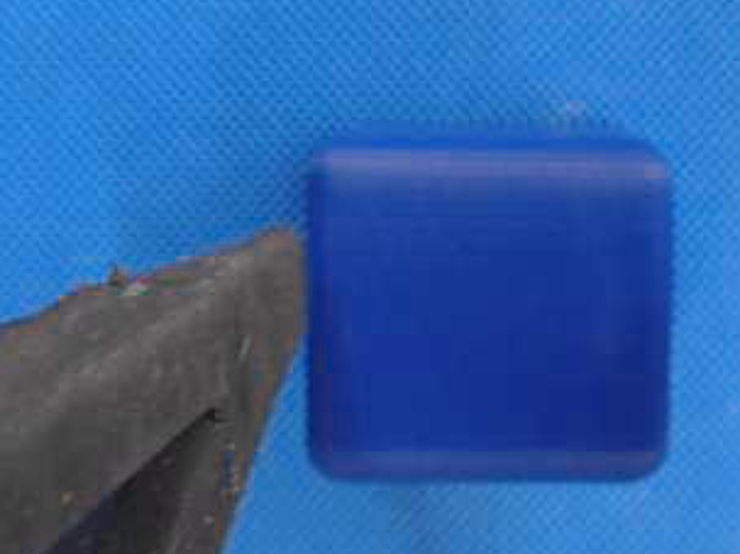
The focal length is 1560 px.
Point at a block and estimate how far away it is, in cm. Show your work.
Pixel: (489, 308)
Edges: (308, 307), (672, 307)
Apparent span = 672 - 308 = 364 px
Actual span ≈ 3.9 cm
Distance = focal length · actual span / apparent span = 1560 · 3.9 / 364 = 16.7 cm
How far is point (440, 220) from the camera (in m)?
0.164
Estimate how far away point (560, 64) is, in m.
0.202
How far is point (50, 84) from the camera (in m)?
0.200
